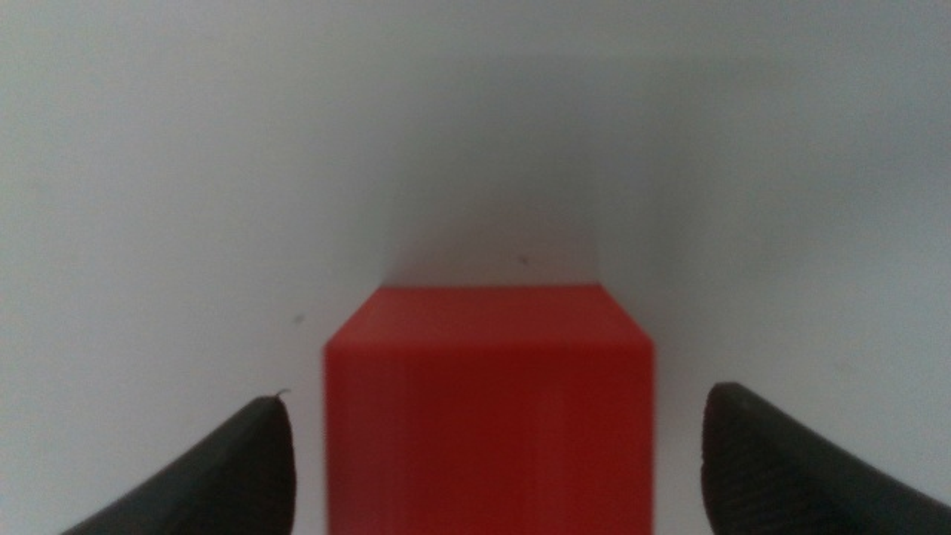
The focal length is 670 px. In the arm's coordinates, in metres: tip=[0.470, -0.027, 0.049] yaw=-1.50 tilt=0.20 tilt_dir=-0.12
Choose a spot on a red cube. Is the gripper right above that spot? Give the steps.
Red cube: pixel (491, 379)
Spot straight below the gripper: (497, 443)
Error right in the picture: about -0.001 m
Error up in the picture: about 0.013 m
Picture right, in the arm's axes = (cos(yaw), sin(yaw)) = (cos(-1.50), sin(-1.50)) = (0.071, -0.997)
Picture up, in the arm's axes = (-sin(yaw), cos(yaw)) = (0.997, 0.071)
Move = error right * picture right + error up * picture up = -0.001 * (0.071, -0.997) + 0.013 * (0.997, 0.071) = (0.013, 0.002) m
Goal = tip + move = (0.470, -0.027) + (0.013, 0.002) = (0.483, -0.025) m
Length of the move = sqrt(0.013^2 + 0.002^2) = 0.013 m
Lined up (within 0.02 m)? 0.013 < 0.02, so yes
